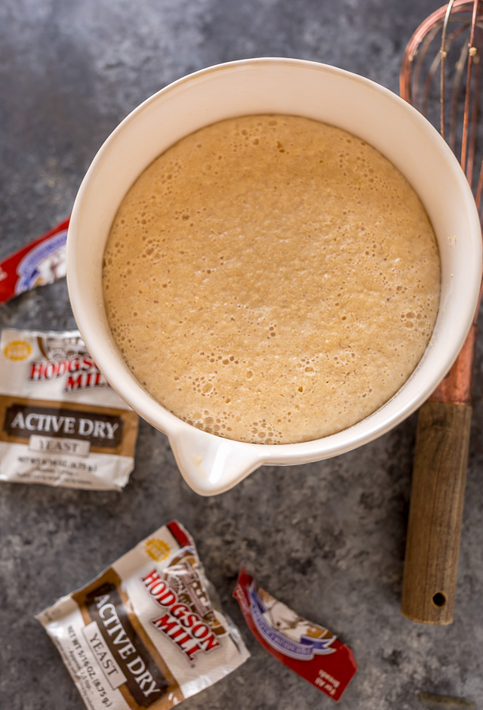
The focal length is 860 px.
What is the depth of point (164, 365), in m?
0.39
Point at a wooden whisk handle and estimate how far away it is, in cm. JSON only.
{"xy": [435, 512], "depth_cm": 44.1}
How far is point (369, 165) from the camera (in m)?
0.40
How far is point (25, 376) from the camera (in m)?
0.49
